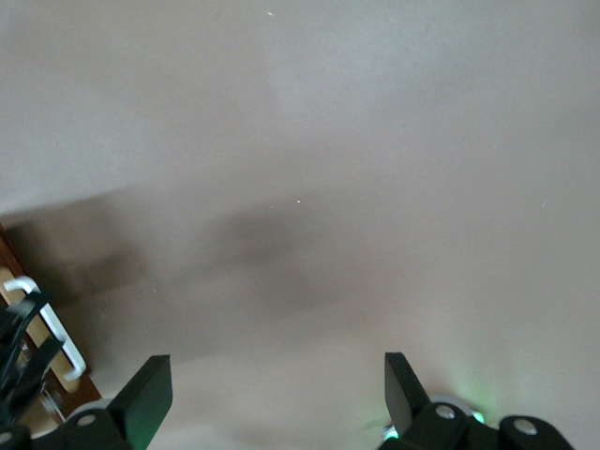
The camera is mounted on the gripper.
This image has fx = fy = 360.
- the handle at (x=49, y=323) → the spot at pixel (x=277, y=250) length: 35.1cm.
- camera depth of the spot at pixel (x=292, y=330): 67.5cm.
- nearer to lens (the handle at (x=49, y=323) / the spot at pixel (x=221, y=301)): The handle at (x=49, y=323).
- the spot at pixel (x=277, y=250) depth (from camera): 62.4cm.
- lens-to-spot at pixel (x=372, y=317) distance: 65.7cm.
